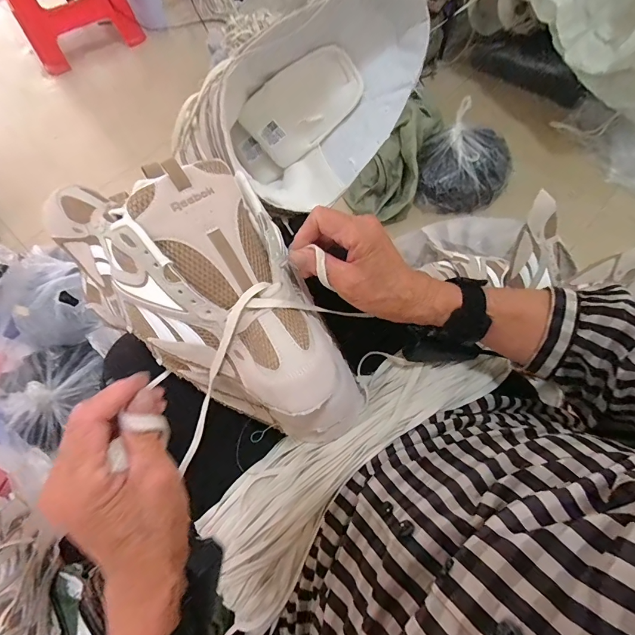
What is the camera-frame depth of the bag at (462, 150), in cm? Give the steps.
Opposite edges: (466, 96), (466, 214)
Real span across the line of sight: about 32.0 cm
Apparent span = 214 - 96 = 118 px
Focal length: about 360 px
Distance = focal length * real span / apparent span = 360 * 32.0 / 118 = 97.6 cm
